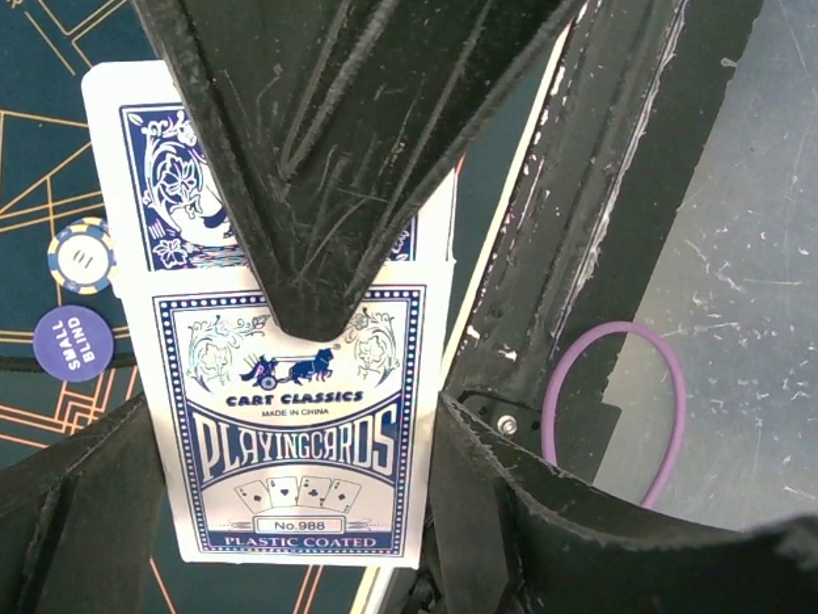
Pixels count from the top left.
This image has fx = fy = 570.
<question>Along the approach direction, how far is the chip at (81, 256) past the fingertips?</question>
<answer>Roughly 6.2 in</answer>
<question>gripper to the chip at (81, 256): go left or go right?</question>
<answer>Left</answer>
<question>How far away is the blue-and-white playing card box at (294, 492) from the hand's fingertips?</question>
<answer>Roughly 1.0 in</answer>
